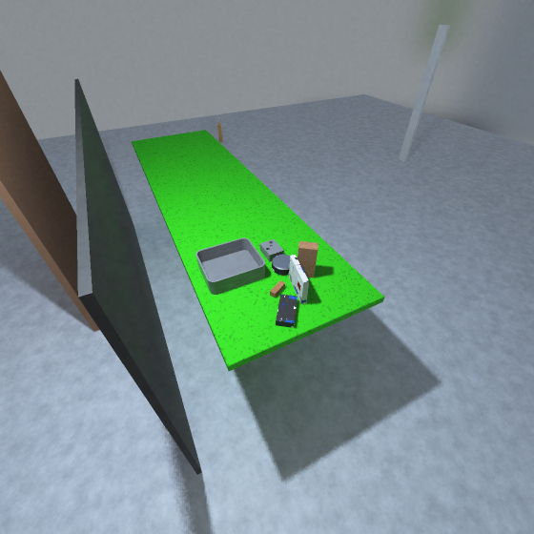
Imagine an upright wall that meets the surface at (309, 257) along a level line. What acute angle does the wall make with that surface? 0 degrees
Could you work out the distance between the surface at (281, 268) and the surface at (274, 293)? 4.4in
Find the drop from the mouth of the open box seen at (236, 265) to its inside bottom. 2.2in
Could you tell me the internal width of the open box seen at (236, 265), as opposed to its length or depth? 6.8in
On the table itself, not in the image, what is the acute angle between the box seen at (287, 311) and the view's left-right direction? 80 degrees
